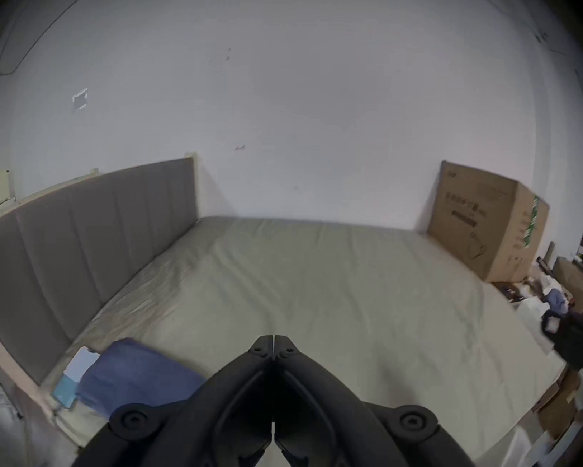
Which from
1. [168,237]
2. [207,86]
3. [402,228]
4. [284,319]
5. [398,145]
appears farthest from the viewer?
[402,228]

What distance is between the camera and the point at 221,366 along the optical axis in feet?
1.06

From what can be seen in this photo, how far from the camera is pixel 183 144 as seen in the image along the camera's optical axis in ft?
3.35

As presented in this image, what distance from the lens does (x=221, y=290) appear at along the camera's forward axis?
543 mm

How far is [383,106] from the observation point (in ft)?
3.12

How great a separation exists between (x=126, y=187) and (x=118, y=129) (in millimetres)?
952

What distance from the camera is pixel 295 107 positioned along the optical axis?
38.18 inches

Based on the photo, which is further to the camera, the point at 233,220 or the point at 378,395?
the point at 233,220

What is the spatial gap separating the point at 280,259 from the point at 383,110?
100.1 centimetres

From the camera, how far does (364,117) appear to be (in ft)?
3.22

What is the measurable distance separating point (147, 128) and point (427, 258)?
68.35 inches

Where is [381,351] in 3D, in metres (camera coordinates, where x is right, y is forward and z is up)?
(0.210, 0.383, -0.261)

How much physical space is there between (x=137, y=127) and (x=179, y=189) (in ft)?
2.16

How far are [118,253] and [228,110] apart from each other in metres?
0.91

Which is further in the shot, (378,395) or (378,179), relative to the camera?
(378,179)

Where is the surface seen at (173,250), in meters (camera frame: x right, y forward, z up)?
(-0.486, 0.746, -0.065)

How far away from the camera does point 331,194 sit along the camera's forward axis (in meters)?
1.15

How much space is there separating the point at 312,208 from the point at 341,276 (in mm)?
592

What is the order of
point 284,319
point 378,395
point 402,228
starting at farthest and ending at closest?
point 402,228 → point 284,319 → point 378,395

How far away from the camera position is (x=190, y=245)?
0.80 meters

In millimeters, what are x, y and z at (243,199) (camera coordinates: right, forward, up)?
(-274, 1158, 204)

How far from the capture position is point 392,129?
100.0 cm

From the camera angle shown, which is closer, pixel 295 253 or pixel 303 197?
pixel 295 253
